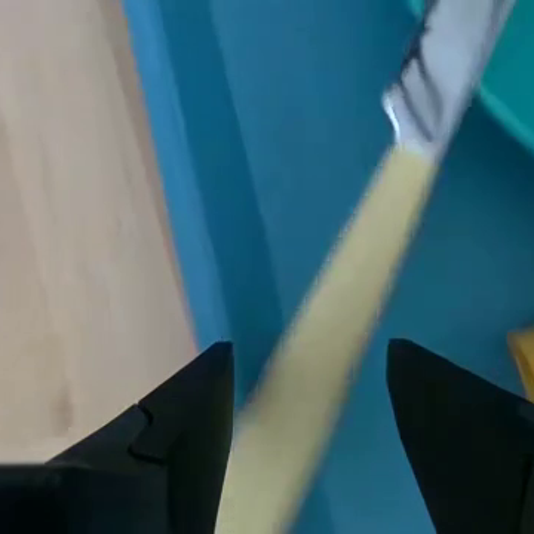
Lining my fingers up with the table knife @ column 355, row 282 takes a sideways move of 1.0 centimeters to the right.
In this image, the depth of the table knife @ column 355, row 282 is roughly 10.6 centimeters.
